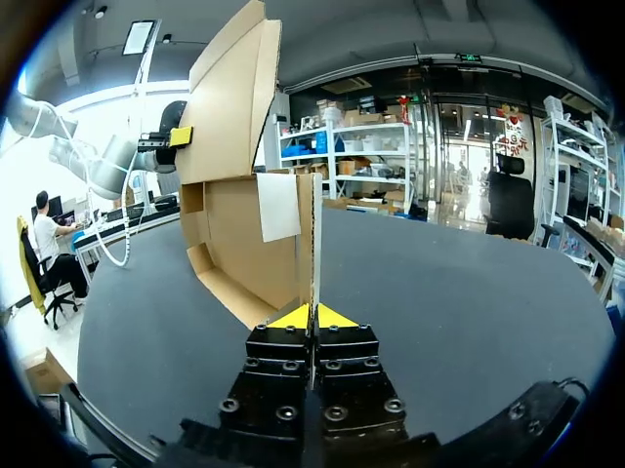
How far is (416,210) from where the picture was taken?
2.391 m

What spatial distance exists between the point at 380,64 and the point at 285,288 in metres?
3.491

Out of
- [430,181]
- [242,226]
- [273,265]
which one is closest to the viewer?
[273,265]

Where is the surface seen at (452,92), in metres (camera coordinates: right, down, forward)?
(2.710, -2.801, 2.617)

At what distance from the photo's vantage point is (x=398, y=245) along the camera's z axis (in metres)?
0.353

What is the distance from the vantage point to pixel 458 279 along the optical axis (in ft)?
0.743

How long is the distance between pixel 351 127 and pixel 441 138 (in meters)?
2.365

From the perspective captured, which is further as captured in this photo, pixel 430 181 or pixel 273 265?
pixel 430 181

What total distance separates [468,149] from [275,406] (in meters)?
4.830

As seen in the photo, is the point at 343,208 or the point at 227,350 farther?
the point at 343,208

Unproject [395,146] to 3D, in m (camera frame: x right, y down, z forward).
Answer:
(1.076, -1.177, 2.439)

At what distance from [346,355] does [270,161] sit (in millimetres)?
3936

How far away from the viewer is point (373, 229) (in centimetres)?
44.6

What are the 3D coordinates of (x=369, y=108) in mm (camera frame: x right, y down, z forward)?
(709, -1629, 2242)

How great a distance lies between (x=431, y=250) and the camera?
0.322 meters

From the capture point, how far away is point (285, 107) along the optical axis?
11.962ft

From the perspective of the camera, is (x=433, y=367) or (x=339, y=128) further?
(x=339, y=128)

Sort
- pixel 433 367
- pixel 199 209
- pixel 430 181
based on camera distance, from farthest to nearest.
pixel 430 181 → pixel 199 209 → pixel 433 367

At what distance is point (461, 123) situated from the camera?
10.007 ft

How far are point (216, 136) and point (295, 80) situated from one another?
4.213 metres

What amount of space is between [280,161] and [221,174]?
387.4cm

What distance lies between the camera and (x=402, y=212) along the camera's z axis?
2481 mm

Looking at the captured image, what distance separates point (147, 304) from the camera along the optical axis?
0.197m
